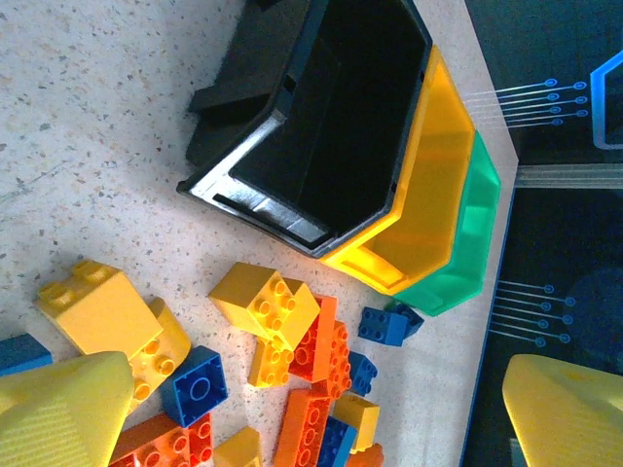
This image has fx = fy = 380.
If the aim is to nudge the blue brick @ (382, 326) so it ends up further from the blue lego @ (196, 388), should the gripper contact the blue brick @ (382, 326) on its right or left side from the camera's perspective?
left
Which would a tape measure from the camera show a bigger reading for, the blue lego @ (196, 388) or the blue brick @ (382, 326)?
the blue brick
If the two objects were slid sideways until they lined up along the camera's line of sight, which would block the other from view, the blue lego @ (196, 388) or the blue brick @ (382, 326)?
the blue lego
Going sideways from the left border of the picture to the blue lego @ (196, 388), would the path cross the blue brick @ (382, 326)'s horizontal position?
no
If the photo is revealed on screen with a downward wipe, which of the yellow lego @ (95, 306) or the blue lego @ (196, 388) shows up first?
the yellow lego
